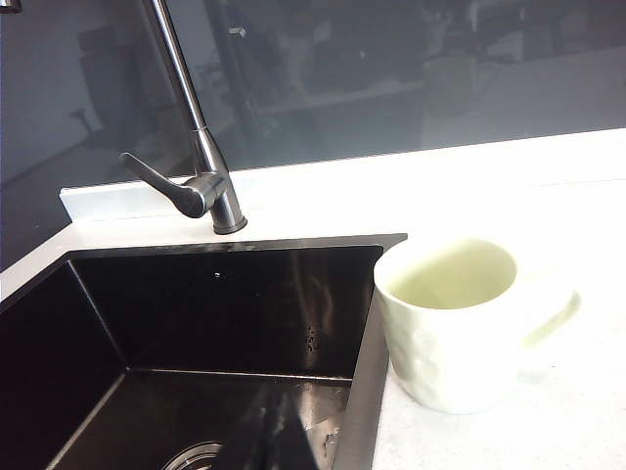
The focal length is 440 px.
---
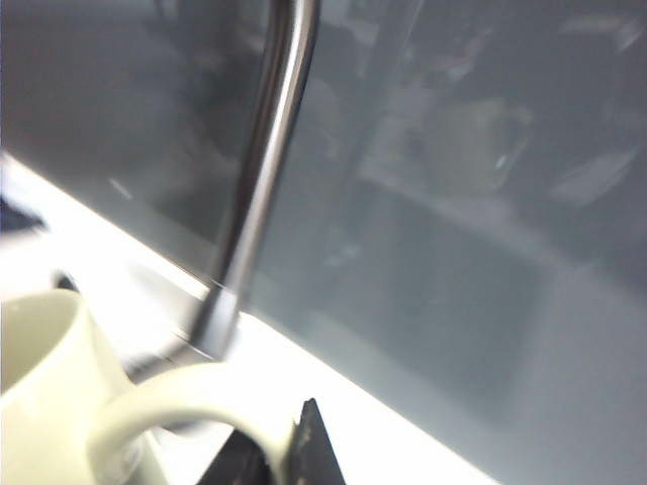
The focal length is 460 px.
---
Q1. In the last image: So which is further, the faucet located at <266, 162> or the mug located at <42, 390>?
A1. The faucet.

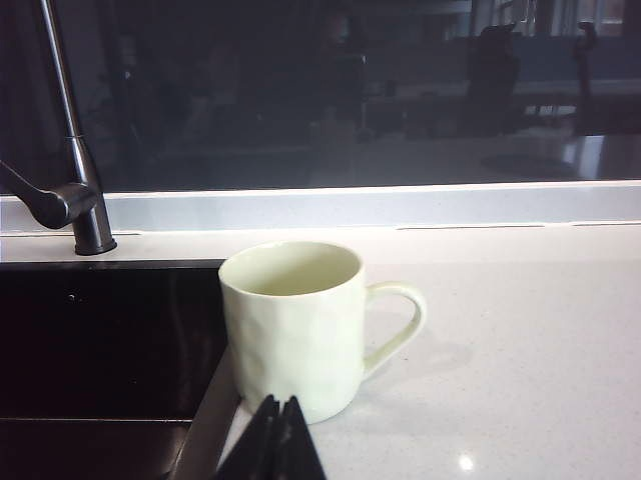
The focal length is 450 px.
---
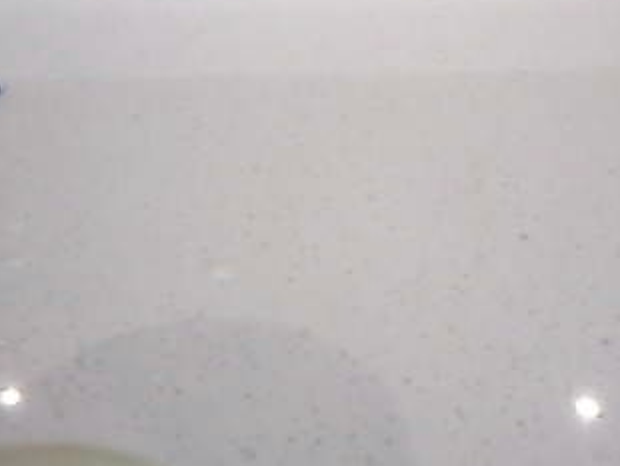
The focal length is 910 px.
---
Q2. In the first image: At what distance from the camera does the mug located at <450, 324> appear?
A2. The mug located at <450, 324> sits about 24.8 cm away.

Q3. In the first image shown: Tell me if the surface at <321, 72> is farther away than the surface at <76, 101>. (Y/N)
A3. N

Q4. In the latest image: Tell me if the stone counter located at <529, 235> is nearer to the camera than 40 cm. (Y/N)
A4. Y

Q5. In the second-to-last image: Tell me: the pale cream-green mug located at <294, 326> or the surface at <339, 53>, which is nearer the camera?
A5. I'd say the pale cream-green mug located at <294, 326>.

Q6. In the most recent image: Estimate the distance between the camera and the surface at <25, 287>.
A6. It's 23.9 cm away.

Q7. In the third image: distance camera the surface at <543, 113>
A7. The depth is 58.6 cm.

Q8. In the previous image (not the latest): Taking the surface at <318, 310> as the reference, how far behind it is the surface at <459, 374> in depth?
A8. Close to 5.4 cm.

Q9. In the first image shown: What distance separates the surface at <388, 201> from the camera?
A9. The camera is 59.2 cm from the surface at <388, 201>.

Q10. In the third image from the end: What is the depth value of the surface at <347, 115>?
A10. About 30.9 cm from the camera.

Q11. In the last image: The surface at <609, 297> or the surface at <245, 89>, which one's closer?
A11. Closer: the surface at <609, 297>

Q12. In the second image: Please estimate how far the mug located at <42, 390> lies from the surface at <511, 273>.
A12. About 27.9 cm apart.

